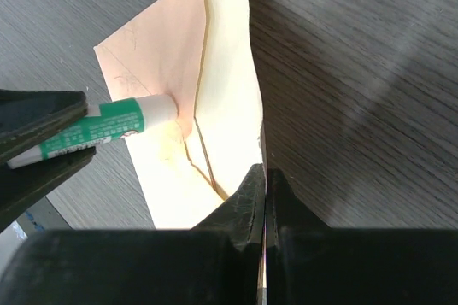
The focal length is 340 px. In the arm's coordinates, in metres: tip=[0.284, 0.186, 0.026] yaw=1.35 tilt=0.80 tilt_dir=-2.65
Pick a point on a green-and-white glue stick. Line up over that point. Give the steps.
Green-and-white glue stick: at (115, 120)
Going straight down, the gripper lands at: (281, 167)
Error right in the picture ≈ -0.073 m
Error up in the picture ≈ 0.020 m
Picture right, in the arm's axes = (cos(yaw), sin(yaw)) = (cos(1.35), sin(1.35)) = (0.219, 0.976)
Picture up, in the arm's axes = (-sin(yaw), cos(yaw)) = (-0.976, 0.219)
Move = error right * picture right + error up * picture up = -0.073 * (0.219, 0.976) + 0.020 * (-0.976, 0.219) = (-0.036, -0.067) m
Target = tip + move = (0.284, 0.186) + (-0.036, -0.067) = (0.248, 0.119) m
Length of the move = sqrt((-0.036)^2 + (-0.067)^2) = 0.076 m
Lined up to begin with (within 0.02 m)? 0.076 >= 0.02, so no
